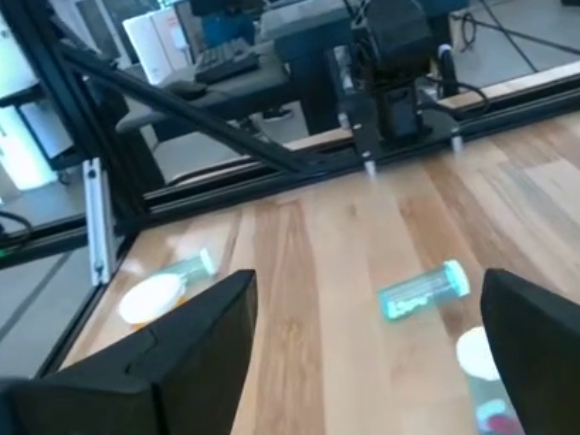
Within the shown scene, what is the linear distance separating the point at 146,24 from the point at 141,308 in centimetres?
513.4

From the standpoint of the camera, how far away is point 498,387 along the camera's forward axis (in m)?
0.205

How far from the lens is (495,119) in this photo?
0.534m

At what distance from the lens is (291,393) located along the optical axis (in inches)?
11.92

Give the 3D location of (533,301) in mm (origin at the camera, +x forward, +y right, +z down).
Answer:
(82, 46, 16)

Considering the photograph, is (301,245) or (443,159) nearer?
(301,245)

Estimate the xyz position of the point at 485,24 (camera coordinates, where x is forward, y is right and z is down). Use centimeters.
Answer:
(412.6, 184.4, -181.6)

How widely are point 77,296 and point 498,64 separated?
3.423 meters

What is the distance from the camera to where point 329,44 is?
0.883m

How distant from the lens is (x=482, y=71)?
3.148 metres

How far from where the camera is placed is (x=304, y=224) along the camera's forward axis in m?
0.494

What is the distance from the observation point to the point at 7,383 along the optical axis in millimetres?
37

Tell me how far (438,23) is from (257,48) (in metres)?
0.437

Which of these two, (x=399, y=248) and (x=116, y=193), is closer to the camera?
(x=399, y=248)

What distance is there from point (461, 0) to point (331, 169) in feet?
1.761

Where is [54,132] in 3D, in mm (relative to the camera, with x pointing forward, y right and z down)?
(3744, -1835, -669)

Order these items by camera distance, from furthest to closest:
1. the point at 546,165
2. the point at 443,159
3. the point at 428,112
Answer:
1. the point at 428,112
2. the point at 443,159
3. the point at 546,165

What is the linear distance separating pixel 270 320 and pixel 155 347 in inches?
12.30

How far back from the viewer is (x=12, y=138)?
3.799 m

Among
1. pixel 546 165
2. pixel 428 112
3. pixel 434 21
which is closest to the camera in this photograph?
pixel 546 165

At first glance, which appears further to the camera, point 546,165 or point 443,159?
point 443,159

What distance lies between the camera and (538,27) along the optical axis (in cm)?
375.8

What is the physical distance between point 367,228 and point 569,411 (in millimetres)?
380
